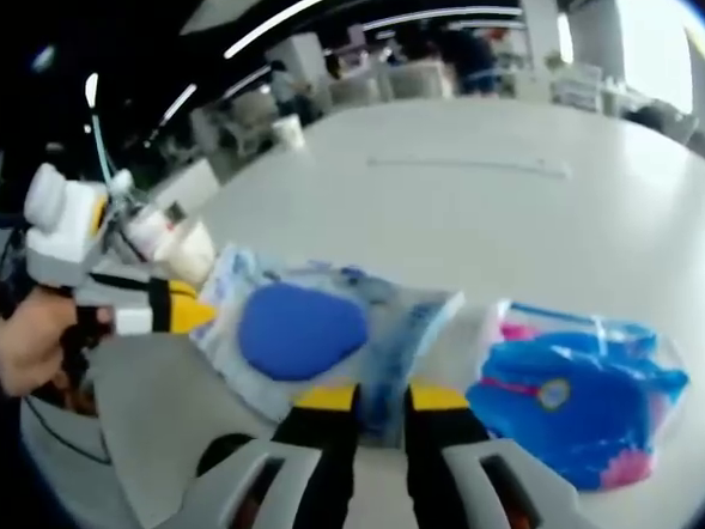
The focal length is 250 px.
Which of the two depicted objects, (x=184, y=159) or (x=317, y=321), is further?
(x=184, y=159)

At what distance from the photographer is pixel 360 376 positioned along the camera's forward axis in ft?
0.423

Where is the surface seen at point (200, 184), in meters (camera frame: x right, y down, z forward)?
(-1.188, -0.617, 1.654)

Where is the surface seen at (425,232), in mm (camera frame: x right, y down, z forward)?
(65, -29, 221)

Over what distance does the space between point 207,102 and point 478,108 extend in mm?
4653

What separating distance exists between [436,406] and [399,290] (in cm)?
9.4

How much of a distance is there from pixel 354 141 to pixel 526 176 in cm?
36.4

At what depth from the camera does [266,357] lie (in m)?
0.156

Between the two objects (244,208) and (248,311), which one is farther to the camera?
(244,208)

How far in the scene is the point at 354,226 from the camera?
0.854 ft

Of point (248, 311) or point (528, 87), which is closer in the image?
point (248, 311)

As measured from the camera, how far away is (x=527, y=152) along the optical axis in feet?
0.936

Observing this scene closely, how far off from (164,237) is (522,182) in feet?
1.347

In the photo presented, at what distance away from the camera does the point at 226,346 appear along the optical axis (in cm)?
18.0

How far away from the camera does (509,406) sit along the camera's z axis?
0.090 metres

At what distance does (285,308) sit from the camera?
185 millimetres

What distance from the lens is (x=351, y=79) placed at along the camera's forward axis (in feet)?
7.038

